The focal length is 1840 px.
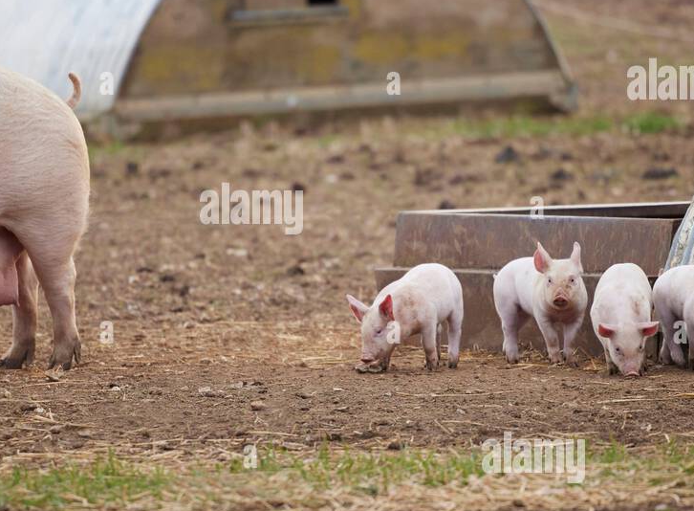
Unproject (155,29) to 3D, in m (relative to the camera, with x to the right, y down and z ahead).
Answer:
(-1.50, -1.77, 14.32)

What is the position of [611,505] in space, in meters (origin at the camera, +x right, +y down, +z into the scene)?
(0.78, 0.74, 5.50)

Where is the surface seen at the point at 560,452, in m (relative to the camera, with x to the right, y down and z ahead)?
(0.69, 0.64, 6.01)

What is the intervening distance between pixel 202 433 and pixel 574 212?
3.26m

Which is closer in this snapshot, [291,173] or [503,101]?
[291,173]

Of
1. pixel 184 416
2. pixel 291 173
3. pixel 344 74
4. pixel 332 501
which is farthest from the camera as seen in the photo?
pixel 344 74

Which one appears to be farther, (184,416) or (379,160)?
(379,160)

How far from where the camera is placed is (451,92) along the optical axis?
1598 centimetres

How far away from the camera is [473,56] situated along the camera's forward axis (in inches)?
636

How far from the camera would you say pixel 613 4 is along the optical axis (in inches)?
936

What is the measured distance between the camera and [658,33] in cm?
2071

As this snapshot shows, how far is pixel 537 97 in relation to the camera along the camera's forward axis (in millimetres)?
16233

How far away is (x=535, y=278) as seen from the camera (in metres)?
7.54

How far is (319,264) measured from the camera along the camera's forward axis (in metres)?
10.4

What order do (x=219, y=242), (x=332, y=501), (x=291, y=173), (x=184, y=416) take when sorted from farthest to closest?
(x=291, y=173) → (x=219, y=242) → (x=184, y=416) → (x=332, y=501)

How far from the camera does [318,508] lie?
5508 millimetres

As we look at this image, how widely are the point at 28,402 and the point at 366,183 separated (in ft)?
20.3

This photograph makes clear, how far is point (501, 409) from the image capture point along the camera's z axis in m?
6.67

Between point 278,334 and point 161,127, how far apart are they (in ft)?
20.4

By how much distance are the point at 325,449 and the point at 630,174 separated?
7142 millimetres

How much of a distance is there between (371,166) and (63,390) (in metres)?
6.55

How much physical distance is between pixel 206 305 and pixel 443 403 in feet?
9.17

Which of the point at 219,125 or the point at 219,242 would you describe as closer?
the point at 219,242
